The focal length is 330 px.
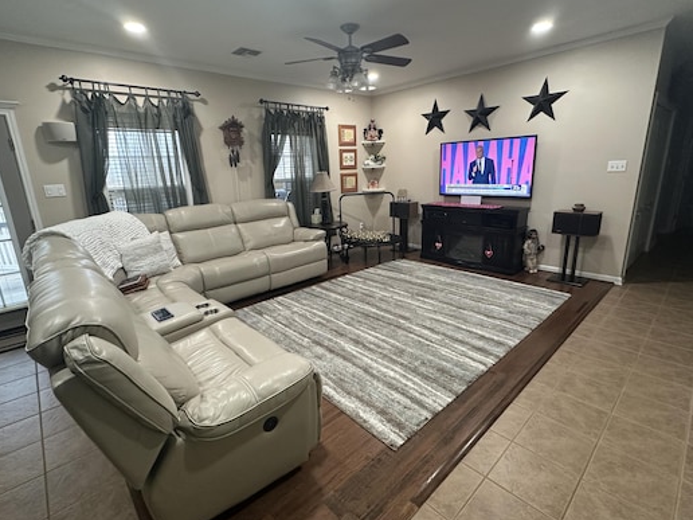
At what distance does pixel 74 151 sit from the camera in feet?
10.5

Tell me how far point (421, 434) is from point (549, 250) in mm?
3469

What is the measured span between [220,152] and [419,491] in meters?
4.09

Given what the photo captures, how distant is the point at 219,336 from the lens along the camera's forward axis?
1.99 metres

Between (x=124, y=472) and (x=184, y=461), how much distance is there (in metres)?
0.18

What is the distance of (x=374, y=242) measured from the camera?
4814 millimetres

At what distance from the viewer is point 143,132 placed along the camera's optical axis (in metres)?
3.53

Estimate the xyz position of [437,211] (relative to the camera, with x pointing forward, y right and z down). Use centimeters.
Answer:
(478, 129, -70)

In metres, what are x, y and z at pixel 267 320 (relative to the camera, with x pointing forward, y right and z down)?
(3.11, -0.75, 0.57)

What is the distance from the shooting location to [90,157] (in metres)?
3.22

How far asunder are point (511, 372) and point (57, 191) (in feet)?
14.1

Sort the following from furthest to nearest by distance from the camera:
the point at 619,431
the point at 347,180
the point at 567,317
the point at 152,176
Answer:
the point at 347,180
the point at 152,176
the point at 567,317
the point at 619,431

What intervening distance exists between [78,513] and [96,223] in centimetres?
228

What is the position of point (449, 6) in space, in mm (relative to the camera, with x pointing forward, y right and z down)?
(2648, 818, -2034)

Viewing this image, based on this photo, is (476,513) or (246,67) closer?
(476,513)

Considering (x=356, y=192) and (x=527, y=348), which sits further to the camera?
(x=356, y=192)

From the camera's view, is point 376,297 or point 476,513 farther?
point 376,297

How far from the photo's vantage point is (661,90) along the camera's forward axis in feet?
11.8

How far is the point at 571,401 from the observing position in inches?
80.1

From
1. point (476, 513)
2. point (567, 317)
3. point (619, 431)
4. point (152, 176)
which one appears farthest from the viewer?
point (152, 176)

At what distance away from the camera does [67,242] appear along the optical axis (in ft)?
6.88

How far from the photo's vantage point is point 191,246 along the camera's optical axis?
3.57m

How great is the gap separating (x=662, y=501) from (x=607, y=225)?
3160 millimetres
